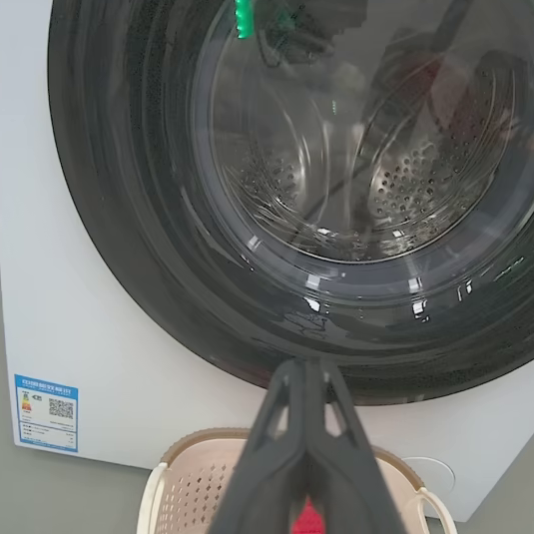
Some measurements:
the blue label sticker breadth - 63 mm.
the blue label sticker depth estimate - 485 mm.
